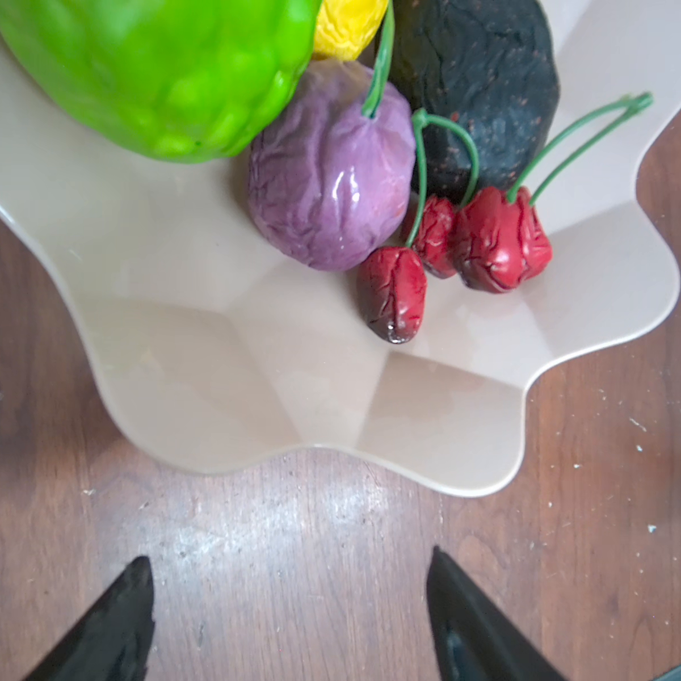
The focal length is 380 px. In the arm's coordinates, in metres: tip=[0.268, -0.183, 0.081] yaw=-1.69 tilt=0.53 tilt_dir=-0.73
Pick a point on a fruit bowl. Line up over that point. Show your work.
Fruit bowl: pixel (169, 353)
Spot straight below the gripper: (237, 473)
Error right in the image ≈ -0.027 m
Error up in the image ≈ 0.050 m
Image right, in the arm's axes = (cos(yaw), sin(yaw)) = (cos(-1.69), sin(-1.69)) = (-0.119, -0.993)
Image up, in the arm's axes = (-sin(yaw), cos(yaw)) = (0.993, -0.119)
Move = error right · image right + error up · image up = -0.027 · (-0.119, -0.993) + 0.050 · (0.993, -0.119) = (0.053, 0.021) m
Goal = tip + move = (0.268, -0.183) + (0.053, 0.021) = (0.321, -0.162) m
Distance to move = √(0.053² + 0.021²) = 0.057 m
Lined up to begin with (within 0.02 m)? 0.057 ≥ 0.02, so no
